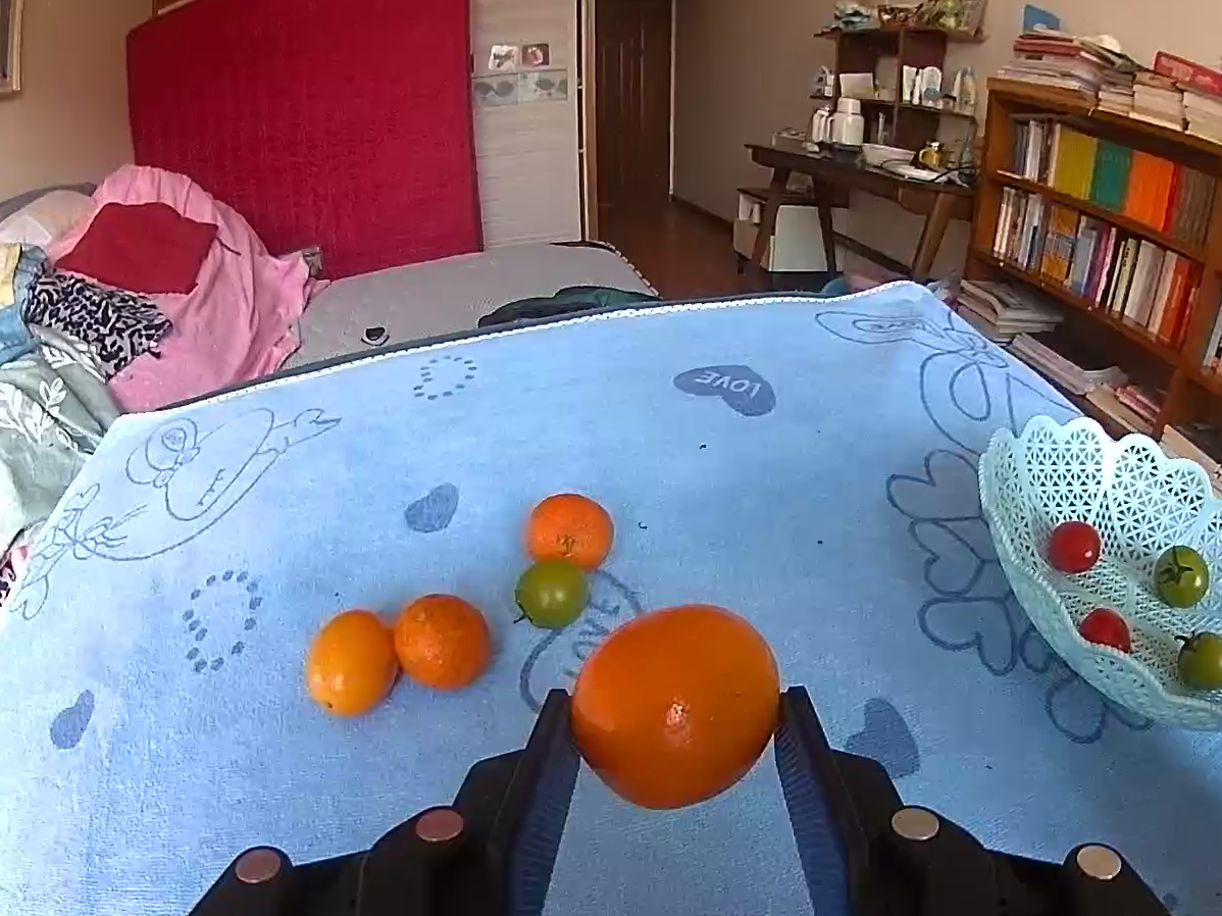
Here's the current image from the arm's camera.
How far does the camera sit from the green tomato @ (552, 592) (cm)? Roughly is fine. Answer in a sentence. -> The green tomato @ (552, 592) sits 26 cm from the camera.
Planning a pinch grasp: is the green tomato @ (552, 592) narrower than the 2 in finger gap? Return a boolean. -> True
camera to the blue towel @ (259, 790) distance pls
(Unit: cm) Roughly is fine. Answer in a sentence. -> The z-distance from the camera to the blue towel @ (259, 790) is 19 cm.
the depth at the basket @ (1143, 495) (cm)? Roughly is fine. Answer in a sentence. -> The basket @ (1143, 495) has a depth from the camera of 30 cm.
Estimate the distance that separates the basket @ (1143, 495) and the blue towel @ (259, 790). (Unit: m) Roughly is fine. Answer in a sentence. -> Measured point to point, the basket @ (1143, 495) and the blue towel @ (259, 790) are 0.48 m apart.
